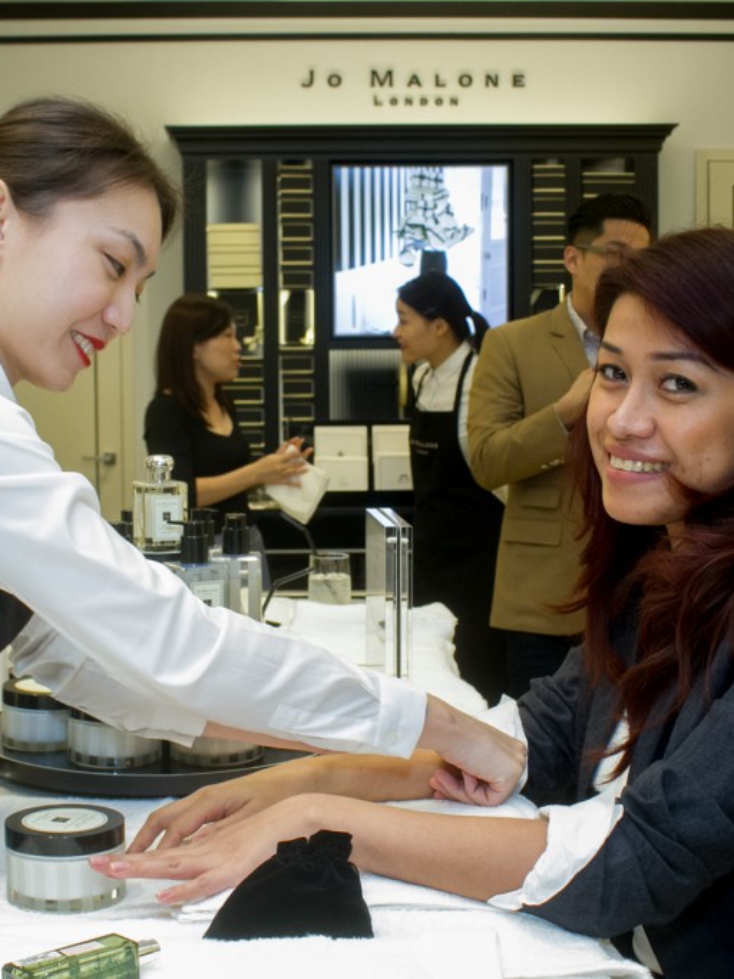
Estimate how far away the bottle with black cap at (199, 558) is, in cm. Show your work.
Edges: (190, 518), (216, 606)
Real span ≈ 14.6 cm
Apparent span = √((216 - 190)² + (606 - 518)²) = 92 px
Focal length ≈ 1280 px
Depth = focal length × real span / apparent span = 1280 × 14.6 / 92 = 203.1 cm
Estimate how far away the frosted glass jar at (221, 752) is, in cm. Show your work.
Edges: (168, 752), (264, 752)
Real span ≈ 11.0 cm
Apparent span = 264 - 168 = 96 px
Depth = focal length × real span / apparent span = 1280 × 11.0 / 96 = 146.7 cm
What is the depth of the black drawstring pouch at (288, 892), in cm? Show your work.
Edges: (204, 934), (373, 932)
Real span ≈ 13.4 cm
Apparent span = √((373 - 204)² + (934 - 932)²) = 169 px
Depth = focal length × real span / apparent span = 1280 × 13.4 / 169 = 101.5 cm
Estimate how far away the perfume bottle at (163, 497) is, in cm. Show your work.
Edges: (160, 454), (160, 553)
Real span ≈ 16.9 cm
Apparent span = 553 - 454 = 99 px
Depth = focal length × real span / apparent span = 1280 × 16.9 / 99 = 218.5 cm
